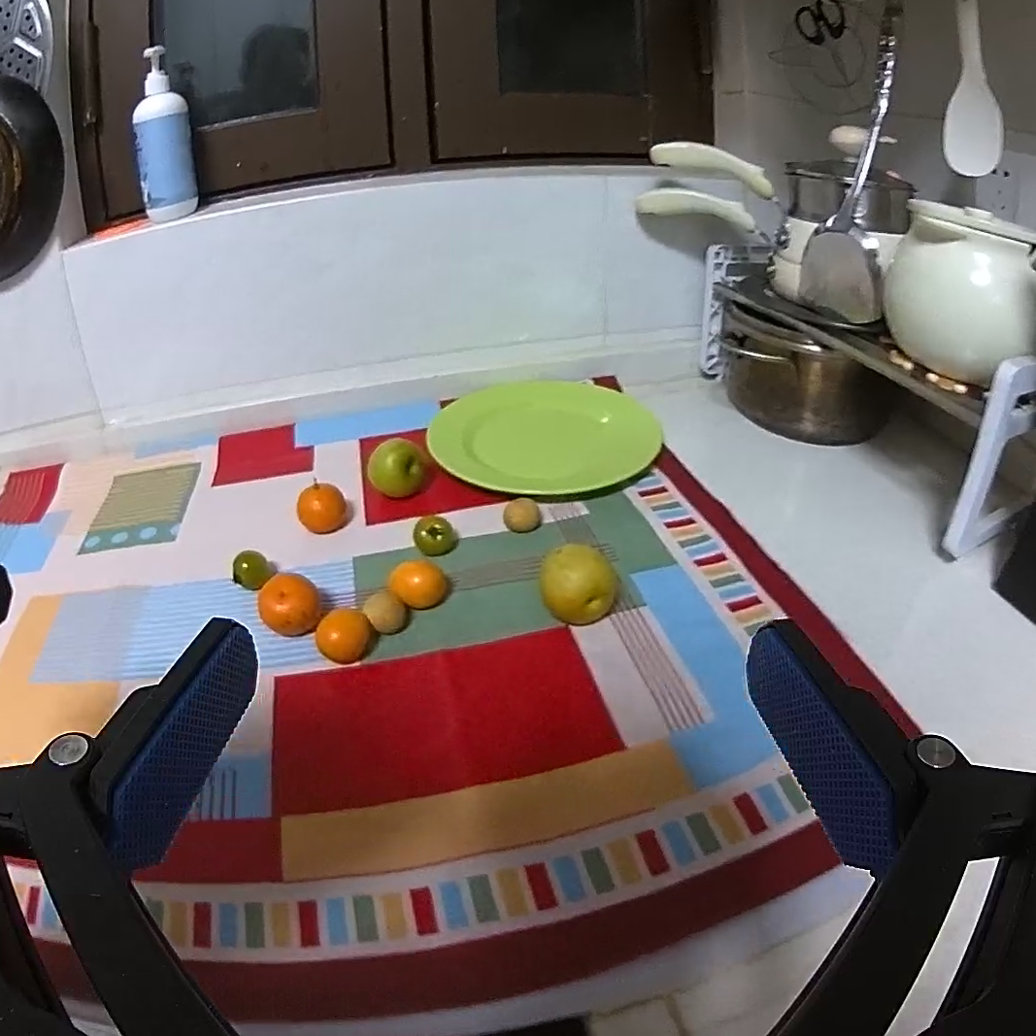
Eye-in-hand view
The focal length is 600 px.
Operator: If the robot pushed the green apple at (x=398, y=465) sideways toward the large yellow fruit at (x=577, y=580), would it push to the right or left, as seen by the camera?
Robot: right
Operator: If the column index for the large yellow fruit at (x=577, y=580) were accidentally copied from the pale round fruit at (x=387, y=615), would it be too small or too large, with columns numbered left to right?
Robot: too small
